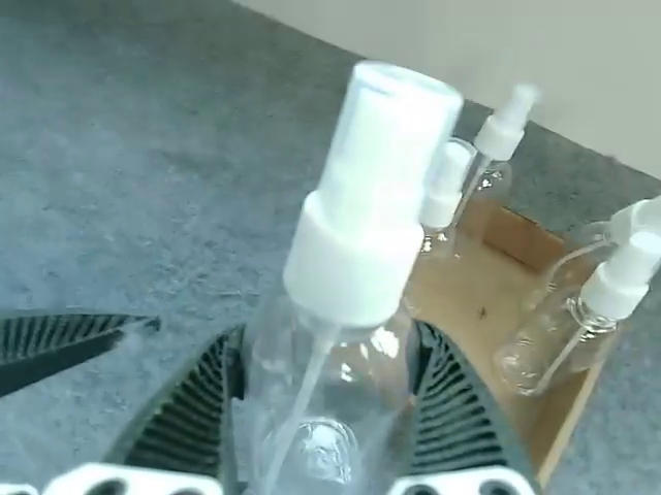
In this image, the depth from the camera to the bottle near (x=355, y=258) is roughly 0.089 m.
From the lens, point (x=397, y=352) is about 0.103 m away.
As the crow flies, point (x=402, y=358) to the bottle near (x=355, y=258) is 0.030 m.
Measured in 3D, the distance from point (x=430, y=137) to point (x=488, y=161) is 0.209 m.
